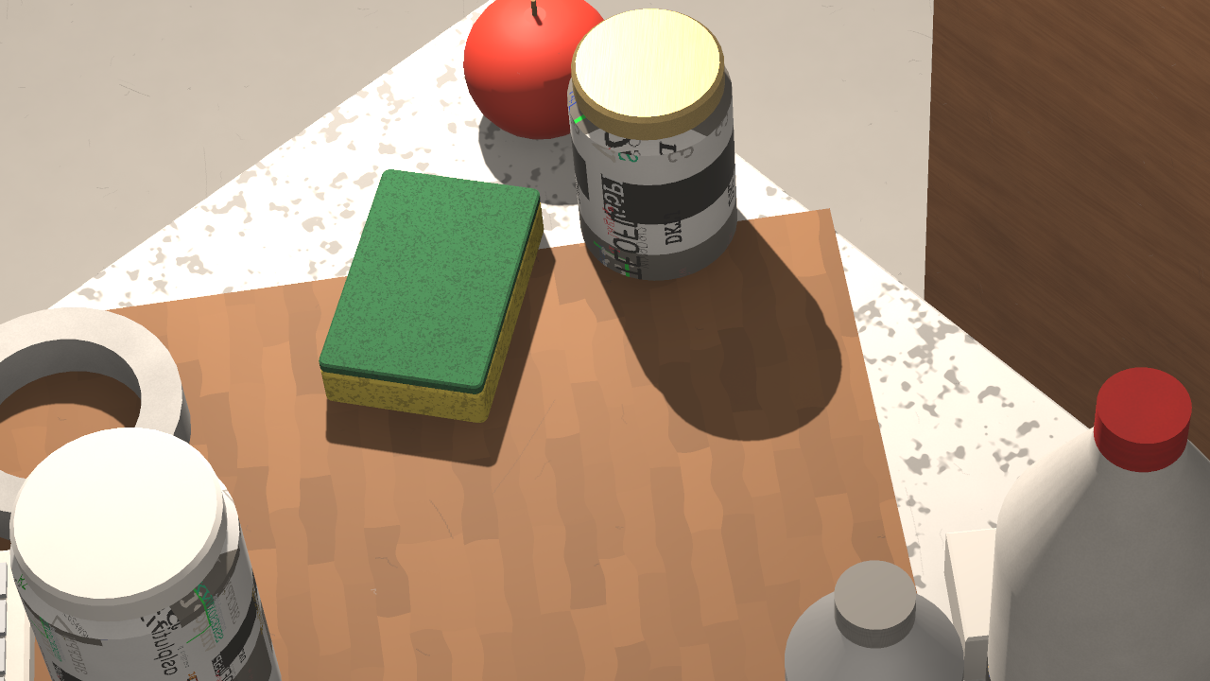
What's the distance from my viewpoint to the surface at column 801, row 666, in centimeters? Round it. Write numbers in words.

One hundred twenty centimetres

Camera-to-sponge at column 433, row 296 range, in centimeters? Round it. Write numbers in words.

One hundred forty-three centimetres

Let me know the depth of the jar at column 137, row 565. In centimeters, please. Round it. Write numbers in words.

One hundred twenty-one centimetres

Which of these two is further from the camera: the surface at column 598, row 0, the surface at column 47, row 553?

The surface at column 598, row 0

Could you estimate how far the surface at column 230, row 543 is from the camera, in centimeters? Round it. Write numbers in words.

One hundred twenty-three centimetres

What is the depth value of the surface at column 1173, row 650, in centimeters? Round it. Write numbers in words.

One hundred six centimetres

